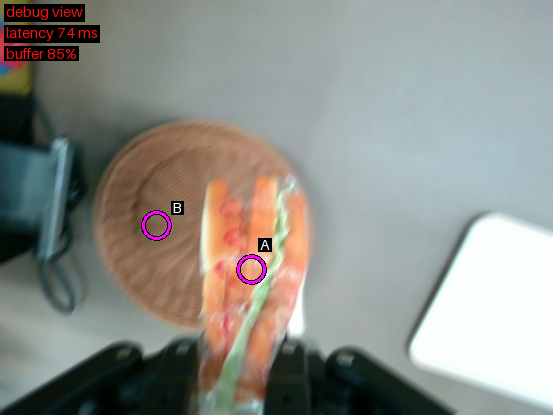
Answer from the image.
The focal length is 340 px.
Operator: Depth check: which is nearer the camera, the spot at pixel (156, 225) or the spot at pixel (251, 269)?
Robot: the spot at pixel (251, 269)
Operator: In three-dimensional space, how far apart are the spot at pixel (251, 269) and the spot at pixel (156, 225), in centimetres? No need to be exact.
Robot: 39 cm
